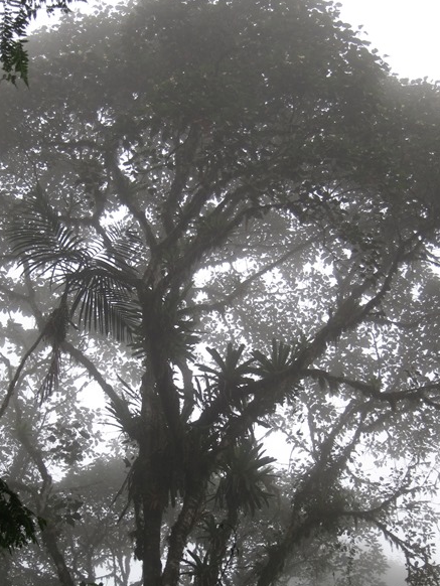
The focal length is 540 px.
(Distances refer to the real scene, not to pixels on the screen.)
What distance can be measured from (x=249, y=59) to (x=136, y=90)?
2.45 m

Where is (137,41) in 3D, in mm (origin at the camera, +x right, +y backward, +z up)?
(-1685, -11415, 5122)

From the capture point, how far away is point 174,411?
818cm

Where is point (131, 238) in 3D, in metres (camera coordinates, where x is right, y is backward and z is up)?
(-1.13, -6.97, 0.69)

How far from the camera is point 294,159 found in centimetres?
956

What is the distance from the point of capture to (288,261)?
16067 mm

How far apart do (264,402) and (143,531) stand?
2687mm

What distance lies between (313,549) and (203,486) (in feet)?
28.5

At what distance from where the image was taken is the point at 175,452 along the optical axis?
26.1ft

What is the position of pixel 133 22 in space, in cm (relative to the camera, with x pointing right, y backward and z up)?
(-181, -1171, 564)

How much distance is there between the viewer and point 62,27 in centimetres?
1358

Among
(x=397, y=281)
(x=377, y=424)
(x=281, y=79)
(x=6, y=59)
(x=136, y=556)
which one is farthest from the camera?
(x=397, y=281)

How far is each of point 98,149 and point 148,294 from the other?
3754 mm

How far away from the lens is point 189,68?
10.4m

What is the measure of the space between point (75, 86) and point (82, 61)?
0.50 meters

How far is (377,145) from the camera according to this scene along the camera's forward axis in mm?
9540

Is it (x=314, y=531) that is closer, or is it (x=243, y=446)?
(x=243, y=446)

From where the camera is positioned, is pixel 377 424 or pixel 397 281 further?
pixel 397 281

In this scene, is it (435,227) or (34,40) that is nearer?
(435,227)

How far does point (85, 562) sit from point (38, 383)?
622cm

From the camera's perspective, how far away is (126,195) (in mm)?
10401

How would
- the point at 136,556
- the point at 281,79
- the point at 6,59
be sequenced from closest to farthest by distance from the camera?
the point at 6,59, the point at 136,556, the point at 281,79

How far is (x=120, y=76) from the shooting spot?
36.8ft
